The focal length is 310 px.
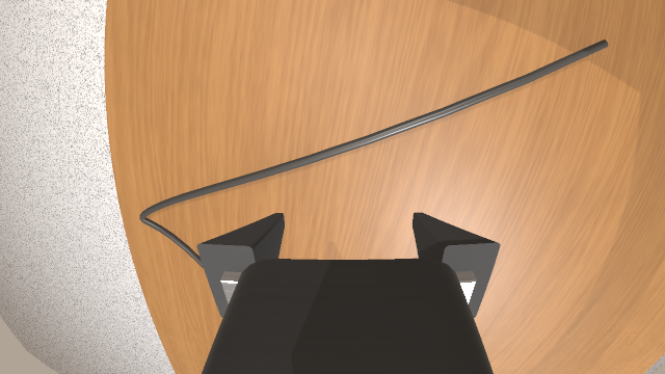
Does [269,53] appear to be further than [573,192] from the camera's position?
No

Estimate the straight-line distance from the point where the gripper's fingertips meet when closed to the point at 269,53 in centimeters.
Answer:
12.0

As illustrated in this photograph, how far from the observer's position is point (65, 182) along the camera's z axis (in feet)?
3.525

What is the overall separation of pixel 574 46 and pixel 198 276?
15.37 inches

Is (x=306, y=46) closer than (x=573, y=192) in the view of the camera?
Yes

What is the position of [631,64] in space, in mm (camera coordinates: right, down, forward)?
(247, -101, 157)

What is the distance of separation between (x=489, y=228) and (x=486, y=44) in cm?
14.7

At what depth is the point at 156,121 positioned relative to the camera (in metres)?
0.215

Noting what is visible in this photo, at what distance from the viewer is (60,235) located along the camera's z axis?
124.8 centimetres

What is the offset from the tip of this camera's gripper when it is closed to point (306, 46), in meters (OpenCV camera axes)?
(-0.025, -0.106, 0.033)

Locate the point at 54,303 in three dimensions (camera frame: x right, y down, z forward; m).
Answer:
(-2.234, 0.939, 1.656)

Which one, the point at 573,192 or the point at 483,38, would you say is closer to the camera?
the point at 483,38

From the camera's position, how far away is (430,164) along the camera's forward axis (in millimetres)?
216

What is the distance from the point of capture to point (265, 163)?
225 mm

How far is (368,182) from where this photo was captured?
0.226 m

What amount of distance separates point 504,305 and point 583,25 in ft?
0.910

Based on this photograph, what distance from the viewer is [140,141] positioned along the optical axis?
0.224m

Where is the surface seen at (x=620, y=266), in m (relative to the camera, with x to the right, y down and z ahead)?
(0.348, 0.096, 0.251)

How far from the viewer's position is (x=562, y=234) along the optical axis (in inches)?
9.25

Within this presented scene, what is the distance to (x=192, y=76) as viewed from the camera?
7.77 inches

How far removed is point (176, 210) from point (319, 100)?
0.529 ft

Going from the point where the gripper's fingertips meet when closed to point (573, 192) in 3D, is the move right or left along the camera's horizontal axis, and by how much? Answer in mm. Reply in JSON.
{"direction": "right", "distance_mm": 203}

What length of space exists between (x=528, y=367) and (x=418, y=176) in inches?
15.09

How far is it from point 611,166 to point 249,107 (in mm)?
311
